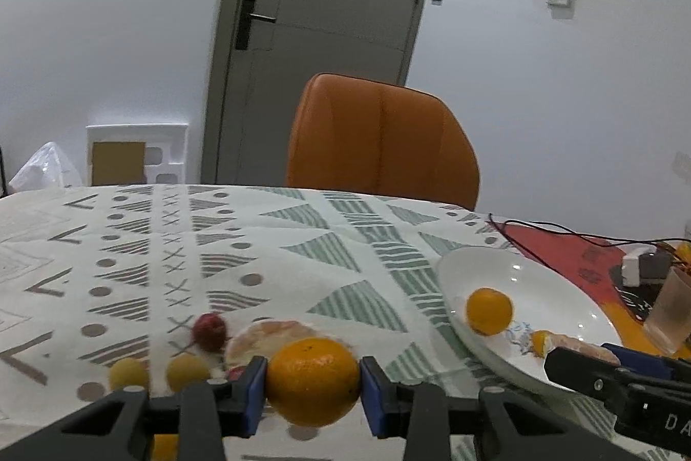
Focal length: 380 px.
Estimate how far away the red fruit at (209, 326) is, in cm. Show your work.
Physical span ≈ 2.5 cm
Opposite edges: (209, 313), (209, 351)
Span in pixels = 351 − 313 = 38 px
Distance = focal length × physical span / span in pixels = 380 × 2.5 / 38 = 25.0 cm
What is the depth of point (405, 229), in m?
0.456
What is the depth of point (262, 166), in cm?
167.7
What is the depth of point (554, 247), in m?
0.546
